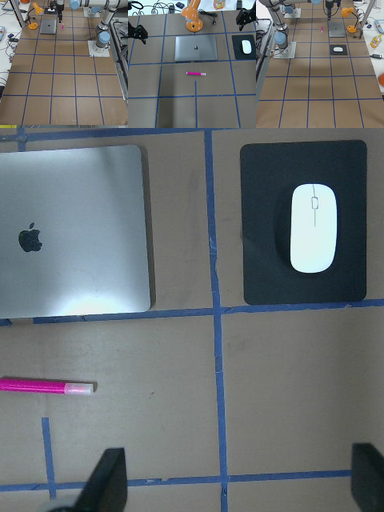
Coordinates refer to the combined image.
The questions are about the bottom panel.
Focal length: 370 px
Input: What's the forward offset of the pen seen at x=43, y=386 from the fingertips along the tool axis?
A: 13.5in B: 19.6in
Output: A: 13.5in
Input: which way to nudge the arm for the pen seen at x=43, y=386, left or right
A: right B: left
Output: B: left
